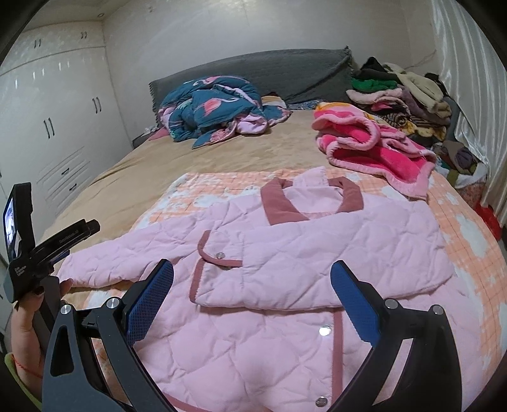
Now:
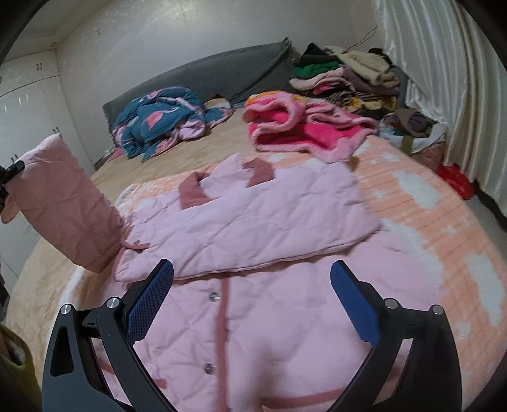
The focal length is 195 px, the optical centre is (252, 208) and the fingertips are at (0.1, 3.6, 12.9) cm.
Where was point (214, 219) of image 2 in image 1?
[323, 246]
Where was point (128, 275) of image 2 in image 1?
[215, 299]
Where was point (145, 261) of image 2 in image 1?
[239, 284]
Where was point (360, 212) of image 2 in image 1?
[444, 257]
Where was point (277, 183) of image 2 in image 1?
[376, 214]
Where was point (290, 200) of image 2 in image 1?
[393, 236]
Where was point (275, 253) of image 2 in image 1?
[388, 290]
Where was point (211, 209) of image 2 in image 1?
[315, 233]
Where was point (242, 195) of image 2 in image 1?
[344, 221]
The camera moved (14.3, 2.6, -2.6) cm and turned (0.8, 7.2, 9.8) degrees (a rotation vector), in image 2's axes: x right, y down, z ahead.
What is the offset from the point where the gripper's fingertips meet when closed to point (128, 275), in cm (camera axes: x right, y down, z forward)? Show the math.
Match in image 1: (215, 299)
Lens distortion: too large to triangulate
Depth by eye ~ 25.3 cm
Right of the camera ~ -20.0 cm
Down from the camera ~ 10.8 cm
Offset = (right, down, depth) - fingertips = (-20.0, 10.8, 25.3) - (0.1, 3.6, 12.9) = (-20.1, 7.2, 12.4) cm
Is that point where the fingertips would close? no
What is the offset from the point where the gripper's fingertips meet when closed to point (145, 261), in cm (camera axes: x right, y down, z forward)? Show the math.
Match in image 1: (239, 284)
Lens distortion: too large to triangulate
Depth by eye ~ 26.8 cm
Right of the camera ~ -17.0 cm
Down from the camera ~ 8.4 cm
Offset = (right, down, depth) - fingertips = (-17.0, 8.4, 26.8) - (0.1, 3.6, 12.9) = (-17.1, 4.8, 13.9) cm
Is that point where the fingertips would close? no
